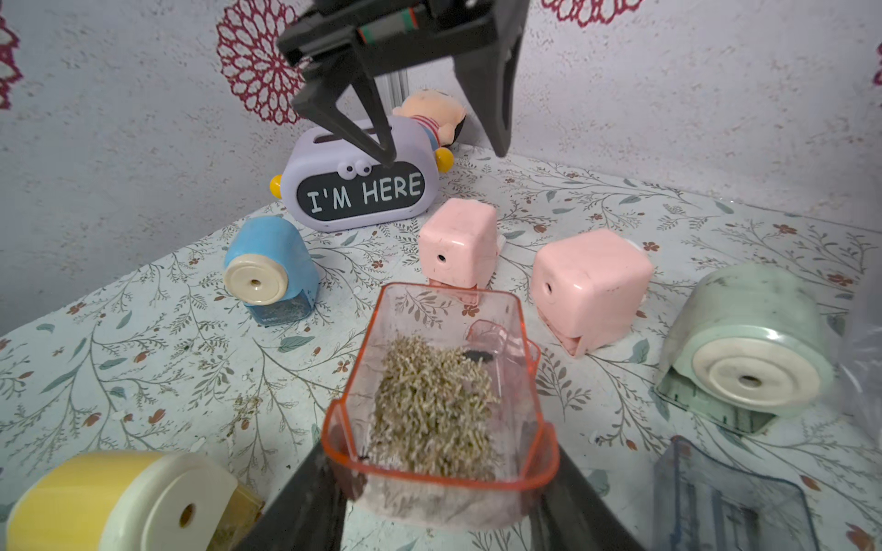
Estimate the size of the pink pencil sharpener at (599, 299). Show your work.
Actual span ≈ 8.6 cm
Endpoints: (573, 236), (616, 339)
Span in the image = √((616 - 573)² + (339 - 236)²) = 112 px
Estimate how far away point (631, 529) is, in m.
0.17
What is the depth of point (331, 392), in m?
0.25
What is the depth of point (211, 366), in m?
0.28
